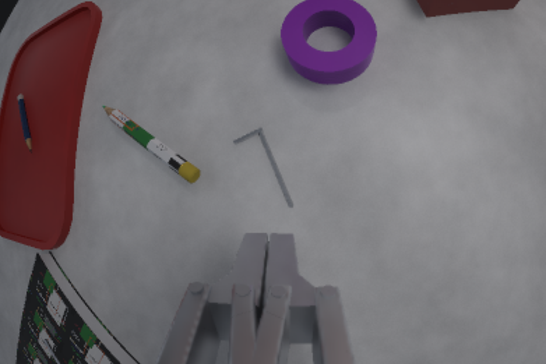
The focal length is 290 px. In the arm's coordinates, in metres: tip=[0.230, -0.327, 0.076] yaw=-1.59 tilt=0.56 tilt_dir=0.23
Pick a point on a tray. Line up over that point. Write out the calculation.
Tray: at (46, 106)
Spot straight below the gripper: (290, 239)
Offset right in the picture ≈ -0.262 m
Offset up in the picture ≈ 0.119 m
Picture right, in the arm's axes = (cos(yaw), sin(yaw)) = (cos(-1.59), sin(-1.59)) = (-0.019, -1.000)
Picture up, in the arm's axes = (-sin(yaw), cos(yaw)) = (1.000, -0.019)
Move = offset right × picture right + offset up × picture up = -0.262 × (-0.019, -1.000) + 0.119 × (1.000, -0.019) = (0.124, 0.260) m
Goal = tip + move = (0.230, -0.327) + (0.124, 0.260) = (0.354, -0.067) m
Length of the move = √(0.124² + 0.260²) = 0.288 m
Lined up before moving (within 0.02 m)? 0.288 ≥ 0.02, so no
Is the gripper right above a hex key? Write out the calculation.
Hex key: at (271, 161)
Spot straight below the gripper: (290, 239)
Offset right in the picture ≈ -0.011 m
Offset up in the picture ≈ 0.048 m
Picture right, in the arm's axes = (cos(yaw), sin(yaw)) = (cos(-1.59), sin(-1.59)) = (-0.019, -1.000)
Picture up, in the arm's axes = (-sin(yaw), cos(yaw)) = (1.000, -0.019)
Move = offset right × picture right + offset up × picture up = -0.011 × (-0.019, -1.000) + 0.048 × (1.000, -0.019) = (0.048, 0.010) m
Goal = tip + move = (0.230, -0.327) + (0.048, 0.010) = (0.278, -0.317) m
Length of the move = √(0.048² + 0.010²) = 0.049 m
Lined up (within 0.02 m)? 0.049 ≥ 0.02, so no
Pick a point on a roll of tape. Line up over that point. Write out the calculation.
Roll of tape: at (323, 17)
Spot straight below the gripper: (290, 239)
Offset right in the picture ≈ 0.024 m
Offset up in the picture ≈ 0.141 m
Picture right, in the arm's axes = (cos(yaw), sin(yaw)) = (cos(-1.59), sin(-1.59)) = (-0.019, -1.000)
Picture up, in the arm's axes = (-sin(yaw), cos(yaw)) = (1.000, -0.019)
Move = offset right × picture right + offset up × picture up = 0.024 × (-0.019, -1.000) + 0.141 × (1.000, -0.019) = (0.141, -0.027) m
Goal = tip + move = (0.230, -0.327) + (0.141, -0.027) = (0.371, -0.354) m
Length of the move = √(0.141² + (-0.027)²) = 0.144 m
Lined up before moving (within 0.02 m)? 0.144 ≥ 0.02, so no
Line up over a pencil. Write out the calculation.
Pencil: at (154, 145)
Spot straight below the gripper: (290, 239)
Offset right in the picture ≈ -0.092 m
Offset up in the picture ≈ 0.060 m
Picture right, in the arm's axes = (cos(yaw), sin(yaw)) = (cos(-1.59), sin(-1.59)) = (-0.019, -1.000)
Picture up, in the arm's axes = (-sin(yaw), cos(yaw)) = (1.000, -0.019)
Move = offset right × picture right + offset up × picture up = -0.092 × (-0.019, -1.000) + 0.060 × (1.000, -0.019) = (0.062, 0.091) m
Goal = tip + move = (0.230, -0.327) + (0.062, 0.091) = (0.292, -0.236) m
Length of the move = √(0.062² + 0.091²) = 0.110 m
Lined up before moving (within 0.02 m)? 0.110 ≥ 0.02, so no
